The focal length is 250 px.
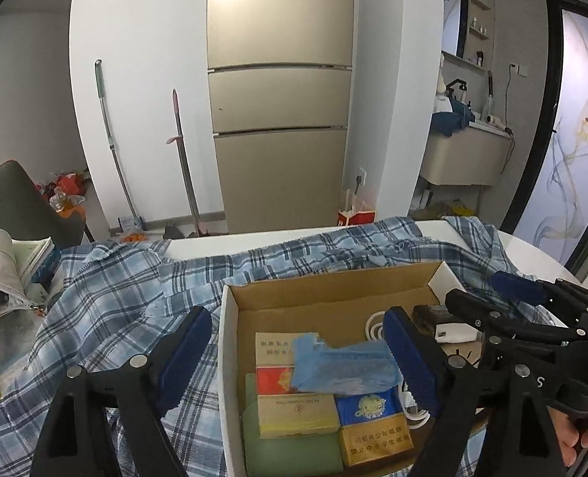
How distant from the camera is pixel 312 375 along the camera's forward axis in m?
0.149

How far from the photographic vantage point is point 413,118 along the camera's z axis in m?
1.017

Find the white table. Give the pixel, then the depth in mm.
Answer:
(199, 246), 338 mm

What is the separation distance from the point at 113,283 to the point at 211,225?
1339 millimetres

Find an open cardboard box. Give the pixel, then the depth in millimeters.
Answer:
[232,374], 178 millimeters

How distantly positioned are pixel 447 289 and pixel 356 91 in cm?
137.9

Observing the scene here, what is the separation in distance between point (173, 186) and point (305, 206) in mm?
877

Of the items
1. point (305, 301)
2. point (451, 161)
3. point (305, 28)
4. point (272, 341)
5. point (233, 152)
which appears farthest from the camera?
point (451, 161)

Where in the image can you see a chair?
(17,205)

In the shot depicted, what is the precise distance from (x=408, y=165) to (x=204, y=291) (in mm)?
1229

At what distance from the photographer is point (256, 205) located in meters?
1.073

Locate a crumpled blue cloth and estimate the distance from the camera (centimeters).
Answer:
(339,364), 15.2 centimeters

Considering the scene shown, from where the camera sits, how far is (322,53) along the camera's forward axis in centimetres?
72.4

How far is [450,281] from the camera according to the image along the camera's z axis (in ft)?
0.790

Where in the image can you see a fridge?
(279,98)

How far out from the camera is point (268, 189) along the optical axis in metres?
1.034

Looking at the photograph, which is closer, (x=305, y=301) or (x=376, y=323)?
(x=376, y=323)

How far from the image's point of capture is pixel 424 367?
0.226ft

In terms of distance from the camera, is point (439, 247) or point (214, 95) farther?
point (214, 95)

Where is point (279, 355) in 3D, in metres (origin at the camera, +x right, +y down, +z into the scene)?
(-0.012, 0.093, 0.186)

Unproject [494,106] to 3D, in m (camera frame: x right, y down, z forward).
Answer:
(1.525, -1.012, 1.280)

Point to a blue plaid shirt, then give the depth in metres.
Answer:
(124,284), 0.252 metres

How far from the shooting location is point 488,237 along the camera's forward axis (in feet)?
1.089
